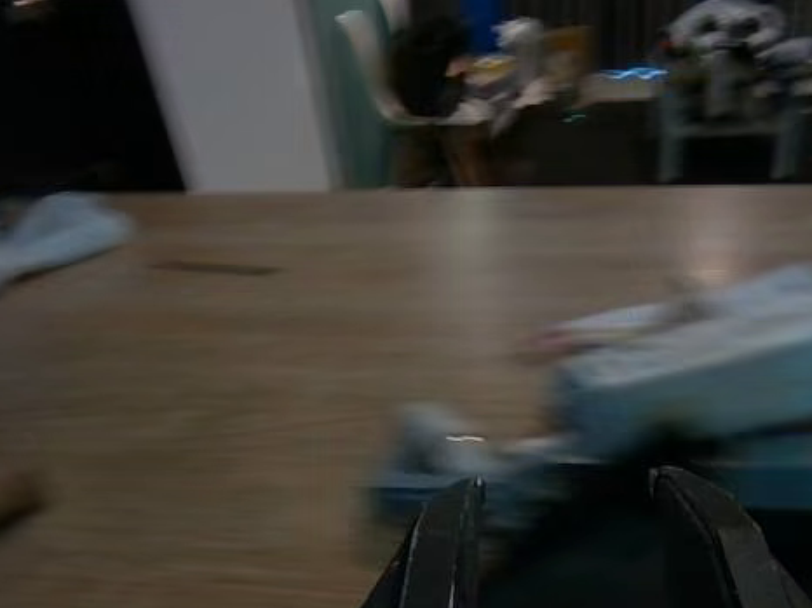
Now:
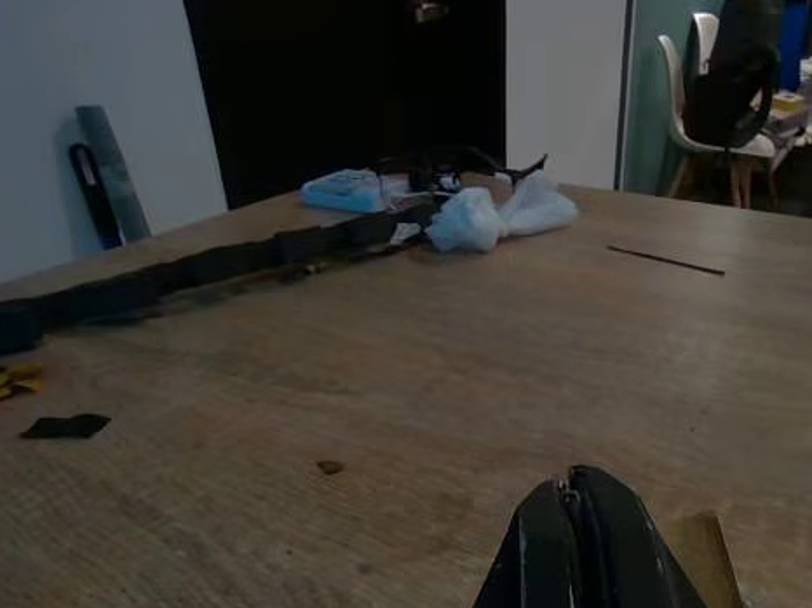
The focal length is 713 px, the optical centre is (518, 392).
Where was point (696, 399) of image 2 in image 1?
[155, 444]
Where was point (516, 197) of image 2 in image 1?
[31, 225]
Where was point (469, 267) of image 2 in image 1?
out of view
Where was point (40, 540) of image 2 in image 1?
out of view
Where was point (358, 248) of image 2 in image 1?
out of view
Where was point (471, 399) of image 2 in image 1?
out of view
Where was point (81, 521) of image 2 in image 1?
out of view
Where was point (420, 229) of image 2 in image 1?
out of view
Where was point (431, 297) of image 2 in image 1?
out of view
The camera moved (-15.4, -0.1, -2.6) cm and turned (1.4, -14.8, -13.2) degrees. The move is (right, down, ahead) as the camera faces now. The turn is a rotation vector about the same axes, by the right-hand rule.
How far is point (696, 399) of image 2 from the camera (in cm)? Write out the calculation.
Same point in image 1: (155, 444)
Lens distortion: small
With the camera's turn undone = (155, 444) rotated by (-1.4, 14.8, 13.2) degrees = (359, 399)
Shift in x = 359 − 696 = -337 px
Pixels from centre = 359 − 518 = -159 px
Depth = (focal length × move right − pixels from centre × move ahead) / shift = (713 × (-15.4) − (-159) × (-2.6)) / (-337) = (-10980.2 − 413.4) / (-337) = -11393.6 / (-337) = 33.8 cm
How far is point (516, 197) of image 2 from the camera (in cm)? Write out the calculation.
Same point in image 1: (31, 225)
Lens distortion: small
With the camera's turn undone = (31, 225) rotated by (-1.4, 14.8, 13.2) degrees = (306, 188)
Shift in x = 306 − 516 = -210 px
Pixels from centre = 306 − 518 = -212 px
Depth = (focal length × move right − pixels from centre × move ahead) / shift = (713 × (-15.4) − (-212) × (-2.6)) / (-210) = (-10980.2 − 551.2) / (-210) = -11531.4 / (-210) = 54.9 cm
